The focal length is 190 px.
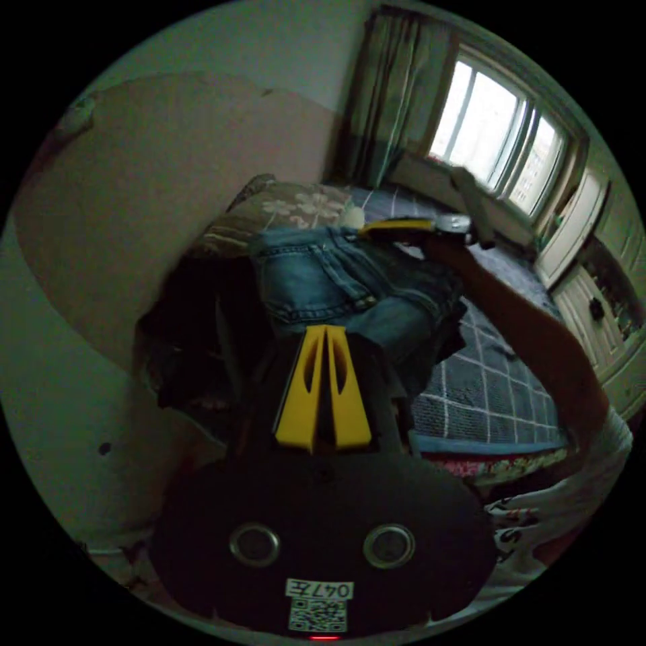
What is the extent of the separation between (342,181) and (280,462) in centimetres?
239.2

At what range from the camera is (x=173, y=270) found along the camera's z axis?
480 millimetres

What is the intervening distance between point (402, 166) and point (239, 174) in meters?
2.328

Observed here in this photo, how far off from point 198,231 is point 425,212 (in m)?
2.113

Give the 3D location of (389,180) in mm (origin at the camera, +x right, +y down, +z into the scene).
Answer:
(860, -1972, 1978)

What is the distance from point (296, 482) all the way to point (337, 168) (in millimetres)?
2611

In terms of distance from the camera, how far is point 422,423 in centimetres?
50.4

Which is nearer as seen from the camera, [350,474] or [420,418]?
[350,474]

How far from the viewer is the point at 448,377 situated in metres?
0.606

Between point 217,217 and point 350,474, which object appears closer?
point 350,474

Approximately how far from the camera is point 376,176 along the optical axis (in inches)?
67.44

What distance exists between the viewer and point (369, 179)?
1.765 meters

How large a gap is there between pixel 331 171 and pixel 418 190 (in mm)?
1221

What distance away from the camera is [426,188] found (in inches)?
75.34

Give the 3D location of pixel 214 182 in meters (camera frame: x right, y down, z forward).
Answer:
(-0.392, -0.525, 0.485)

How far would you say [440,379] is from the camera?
59.7cm

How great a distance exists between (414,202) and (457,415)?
2.212 metres

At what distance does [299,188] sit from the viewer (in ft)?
2.645

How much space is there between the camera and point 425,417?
516 mm

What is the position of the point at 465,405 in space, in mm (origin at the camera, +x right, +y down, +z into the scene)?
(518, 279, 557)
